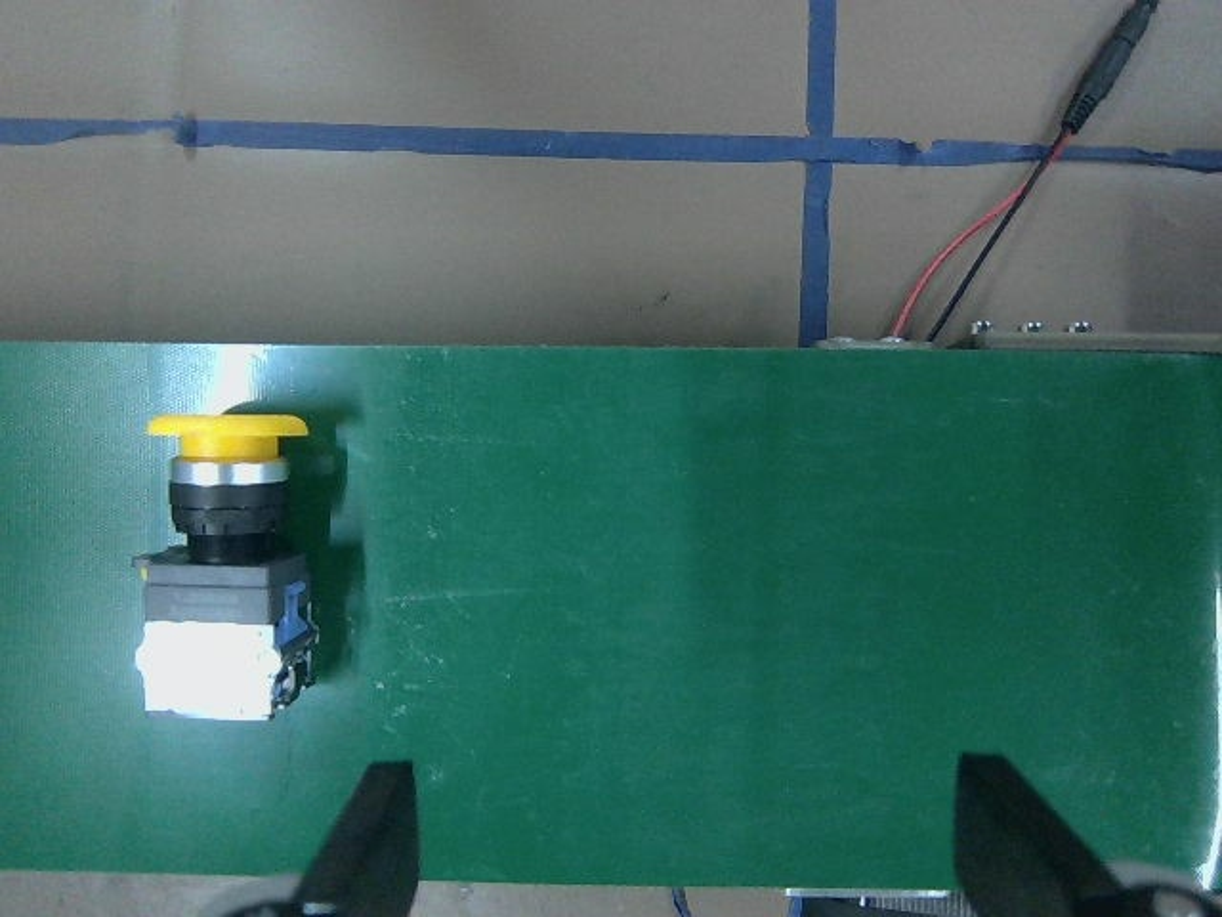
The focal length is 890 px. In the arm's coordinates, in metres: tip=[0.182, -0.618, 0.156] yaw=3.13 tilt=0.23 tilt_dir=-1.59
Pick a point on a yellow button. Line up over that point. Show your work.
Yellow button: at (222, 574)
Going straight down, the gripper lands at: (661, 704)
Error right in the picture ≈ -0.114 m
Error up in the picture ≈ 0.039 m
Picture right, in the arm's axes = (cos(yaw), sin(yaw)) = (cos(3.13), sin(3.13)) = (-1.000, 0.012)
Picture up, in the arm's axes = (-sin(yaw), cos(yaw)) = (-0.012, -1.000)
Move = error right * picture right + error up * picture up = -0.114 * (-1.000, 0.012) + 0.039 * (-0.012, -1.000) = (0.114, -0.040) m
Target = tip + move = (0.182, -0.618) + (0.114, -0.040) = (0.296, -0.658) m
Length of the move = sqrt(0.114^2 + (-0.040)^2) = 0.121 m
Already lined up (within 0.02 m)? 0.121 >= 0.02, so no
